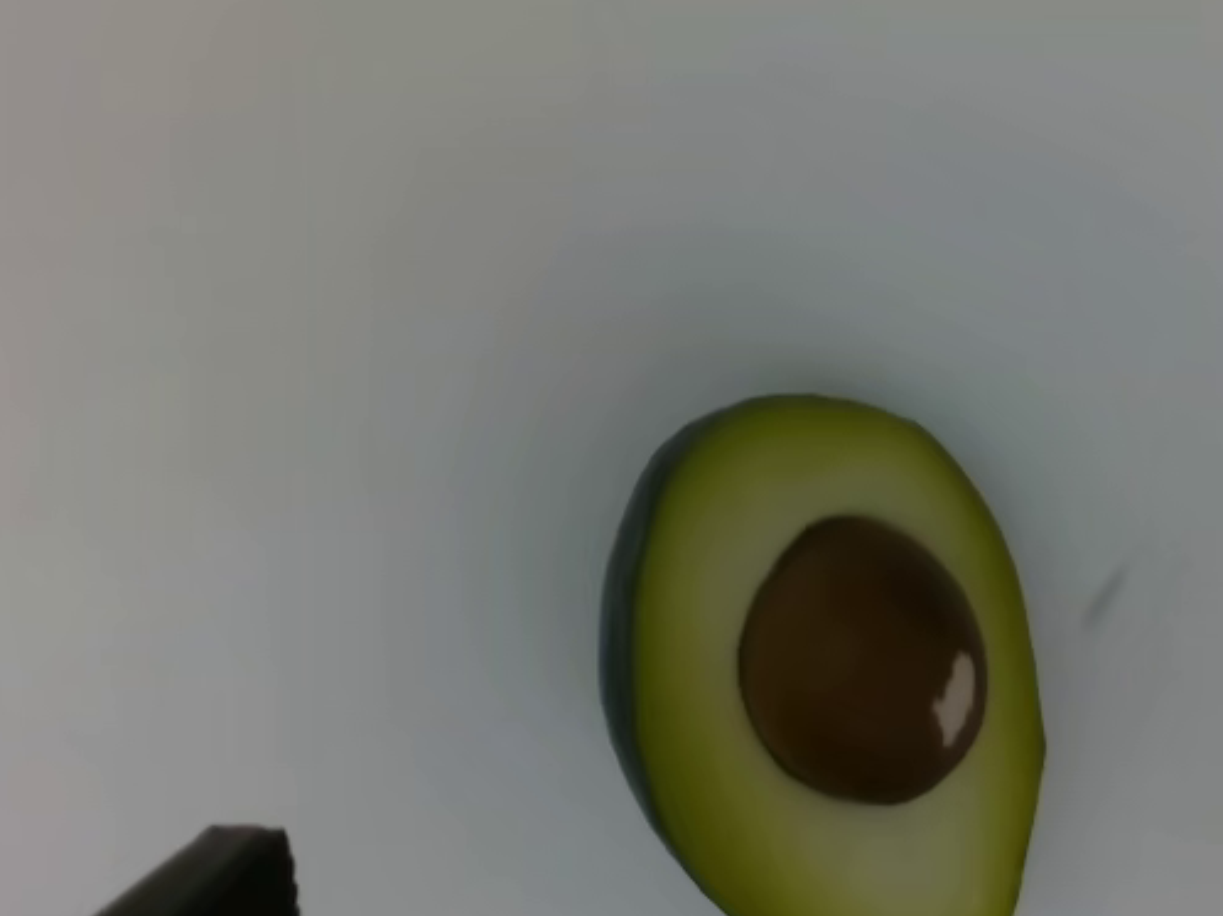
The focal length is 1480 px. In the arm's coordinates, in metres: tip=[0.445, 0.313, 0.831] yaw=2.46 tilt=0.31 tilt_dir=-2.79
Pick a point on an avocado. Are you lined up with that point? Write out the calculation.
Avocado: pixel (828, 688)
Going straight down, the gripper lands at: (679, 659)
Gap right in the image: about 0.019 m
Gap up in the image: about -0.005 m
Image right, in the arm's axes = (cos(yaw), sin(yaw)) = (cos(2.46), sin(2.46)) = (-0.777, 0.630)
Image up, in the arm's axes = (-sin(yaw), cos(yaw)) = (-0.630, -0.777)
Move = gap right * image right + gap up * image up = 0.019 * (-0.777, 0.630) + (-0.005) * (-0.630, -0.777) = (-0.012, 0.016) m
Goal = tip + move = (0.445, 0.313) + (-0.012, 0.016) = (0.433, 0.329) m
Length of the move = sqrt((-0.012)^2 + 0.016^2) = 0.02000 m
Lined up (within 0.02 m)? 0.02000 >= 0.02, so no
